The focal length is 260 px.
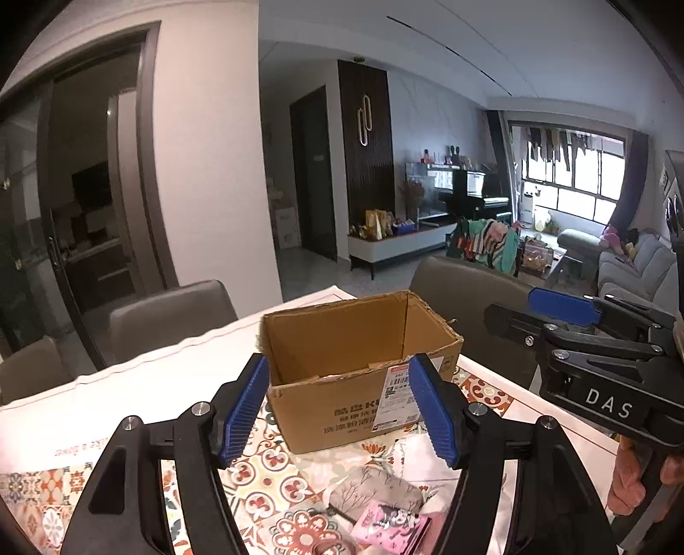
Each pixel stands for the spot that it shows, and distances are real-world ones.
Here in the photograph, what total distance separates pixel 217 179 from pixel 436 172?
9.014ft

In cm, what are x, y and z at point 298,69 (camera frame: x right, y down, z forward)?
(-44.4, -243.6, 210.2)

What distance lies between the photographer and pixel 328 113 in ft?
7.520

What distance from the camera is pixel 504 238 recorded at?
113.3cm

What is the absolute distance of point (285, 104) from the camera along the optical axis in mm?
2829

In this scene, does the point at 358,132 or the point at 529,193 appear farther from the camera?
the point at 529,193

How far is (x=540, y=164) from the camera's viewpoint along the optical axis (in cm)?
336.9

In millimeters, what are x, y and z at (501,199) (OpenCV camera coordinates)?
(2518, -1425, 3345)

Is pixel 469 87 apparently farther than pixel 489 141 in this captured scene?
No

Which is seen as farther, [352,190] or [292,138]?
[292,138]

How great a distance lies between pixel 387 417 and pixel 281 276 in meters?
2.628

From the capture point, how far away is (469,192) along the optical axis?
3304mm

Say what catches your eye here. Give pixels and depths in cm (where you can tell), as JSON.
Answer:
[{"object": "grey patterned pouch", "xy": [375, 491], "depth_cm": 23.6}, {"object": "pink cartoon-print packet", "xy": [393, 523]}, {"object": "open cardboard box", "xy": [342, 366], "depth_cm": 43.1}]

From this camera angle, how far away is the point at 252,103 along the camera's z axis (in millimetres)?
1095

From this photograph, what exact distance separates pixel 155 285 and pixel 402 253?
220.7 cm

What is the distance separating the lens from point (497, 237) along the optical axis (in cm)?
115.6

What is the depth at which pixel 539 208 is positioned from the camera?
376.3 centimetres

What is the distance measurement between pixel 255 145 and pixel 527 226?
4946 mm
